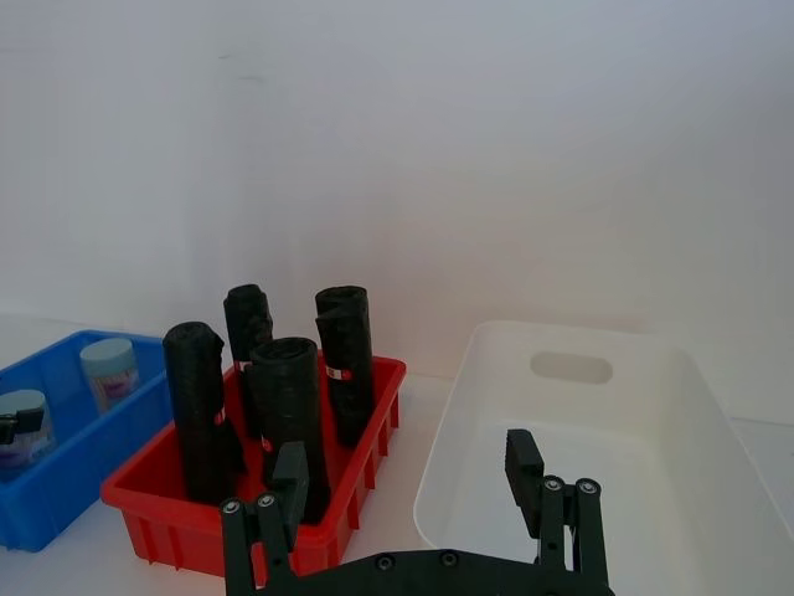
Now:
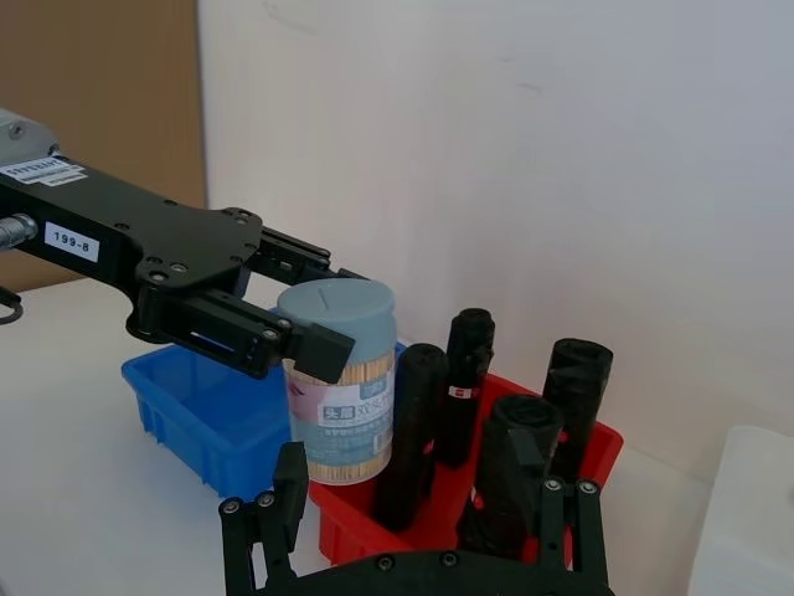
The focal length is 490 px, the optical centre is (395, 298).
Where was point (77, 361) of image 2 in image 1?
out of view
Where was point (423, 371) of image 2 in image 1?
[185, 345]
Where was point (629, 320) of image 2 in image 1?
[394, 267]
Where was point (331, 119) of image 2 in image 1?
[73, 142]
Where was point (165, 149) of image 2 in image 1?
out of view
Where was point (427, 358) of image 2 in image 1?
[189, 333]
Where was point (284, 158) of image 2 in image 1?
[32, 192]
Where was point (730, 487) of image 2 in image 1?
[492, 375]
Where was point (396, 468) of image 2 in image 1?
[195, 447]
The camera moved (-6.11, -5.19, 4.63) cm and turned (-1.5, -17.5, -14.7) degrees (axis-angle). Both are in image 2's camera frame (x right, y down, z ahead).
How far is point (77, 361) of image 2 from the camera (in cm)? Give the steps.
Match in image 1: out of view, so can't triangulate
Estimated depth ≈ 56.5 cm
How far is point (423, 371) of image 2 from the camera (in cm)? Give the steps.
Match in image 1: (185, 345)
Lens distortion: small
Without the rotation = (185, 345) rotated by (1.5, 17.5, 14.7) degrees = (342, 297)
Disparity in x = 342 − 423 = -81 px
Pixels from centre = 342 − 395 = -53 px
Depth = (focal length × move right − pixels from centre × move ahead) / disparity = (490 × (-6.11) − (-53) × 4.63) / (-81) = (-2993.9 − (-245.39)) / (-81) = -2748.51 / (-81) = 33.9 cm
